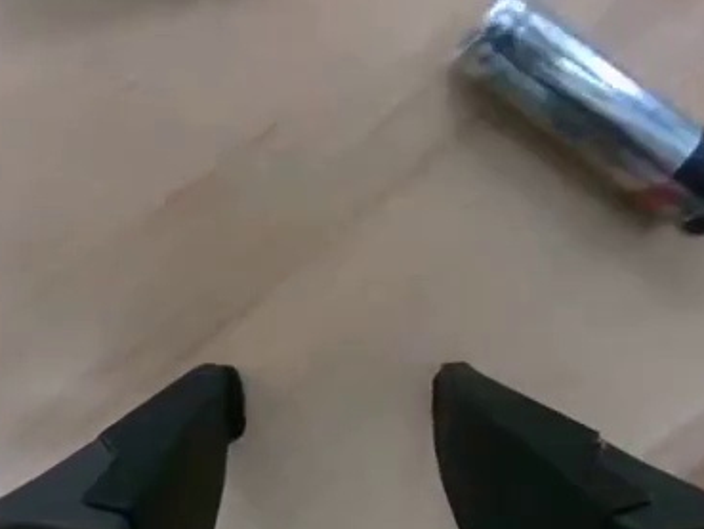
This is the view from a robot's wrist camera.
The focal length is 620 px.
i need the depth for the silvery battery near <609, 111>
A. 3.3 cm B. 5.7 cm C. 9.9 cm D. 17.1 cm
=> C.
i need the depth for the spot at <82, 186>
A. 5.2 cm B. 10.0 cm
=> B.
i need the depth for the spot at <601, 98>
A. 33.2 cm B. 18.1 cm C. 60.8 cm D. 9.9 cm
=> D.
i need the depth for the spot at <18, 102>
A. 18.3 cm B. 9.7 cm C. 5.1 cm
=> B.
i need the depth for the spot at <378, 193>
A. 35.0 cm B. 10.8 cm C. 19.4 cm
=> B.
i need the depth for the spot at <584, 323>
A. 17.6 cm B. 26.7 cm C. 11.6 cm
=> C.
